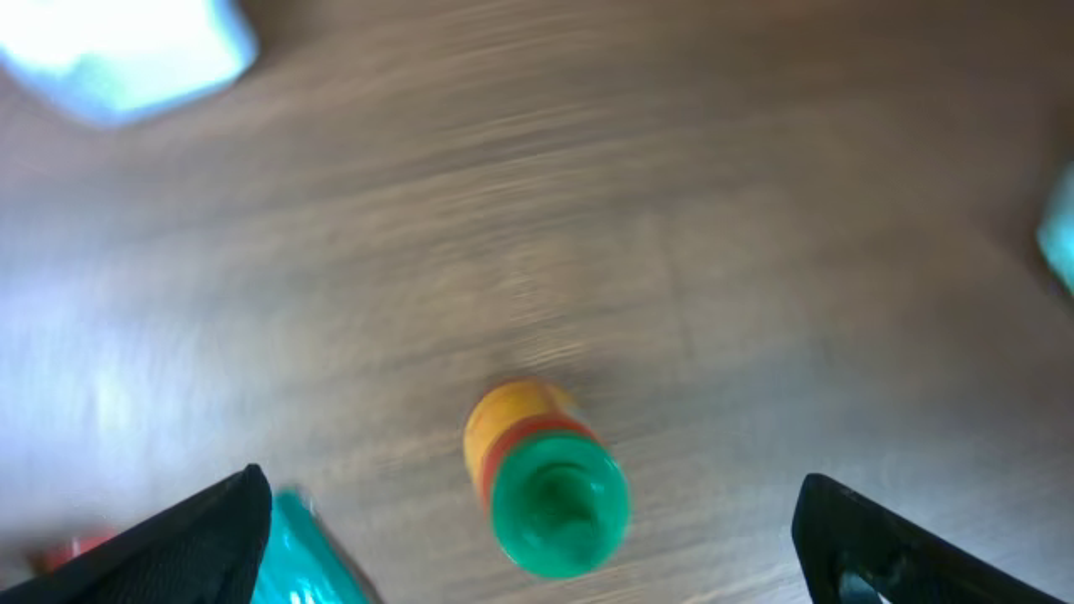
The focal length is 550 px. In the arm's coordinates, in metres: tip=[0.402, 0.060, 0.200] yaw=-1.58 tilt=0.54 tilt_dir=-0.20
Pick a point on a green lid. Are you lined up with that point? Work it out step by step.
Green lid: at (561, 502)
Where the gripper would land: (490, 405)
Error right in the image ≈ 0.016 m
Error up in the image ≈ -0.018 m
Image right, in the arm's axes = (cos(yaw), sin(yaw)) = (cos(-1.58), sin(-1.58)) = (-0.009, -1.000)
Image up, in the arm's axes = (-sin(yaw), cos(yaw)) = (1.000, -0.009)
Move = error right · image right + error up · image up = 0.016 · (-0.009, -1.000) + (-0.018) · (1.000, -0.009) = (-0.018, -0.016) m
New position = tip + move = (0.402, 0.060) + (-0.018, -0.016) = (0.384, 0.044) m
Length of the move = √((-0.018)² + (-0.016)²) = 0.024 m
Lined up (within 0.02 m)? 0.024 ≥ 0.02, so no
